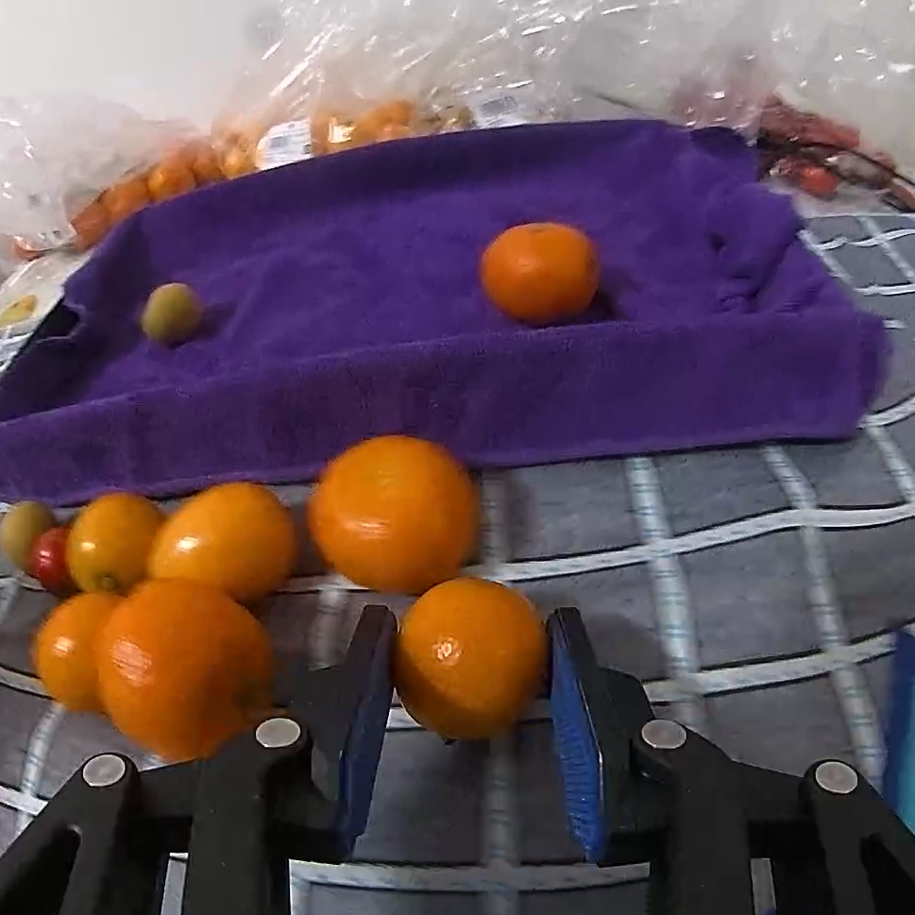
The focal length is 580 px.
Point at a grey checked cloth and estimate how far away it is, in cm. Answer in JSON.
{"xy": [724, 601], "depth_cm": 12.7}
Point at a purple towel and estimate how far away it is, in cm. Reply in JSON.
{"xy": [352, 320], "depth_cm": 22.0}
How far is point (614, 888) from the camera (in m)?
0.09
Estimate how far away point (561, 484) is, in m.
0.16
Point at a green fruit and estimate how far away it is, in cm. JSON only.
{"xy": [174, 312], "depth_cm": 22.3}
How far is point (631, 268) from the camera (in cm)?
22.1
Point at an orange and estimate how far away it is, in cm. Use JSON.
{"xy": [394, 508], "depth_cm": 13.1}
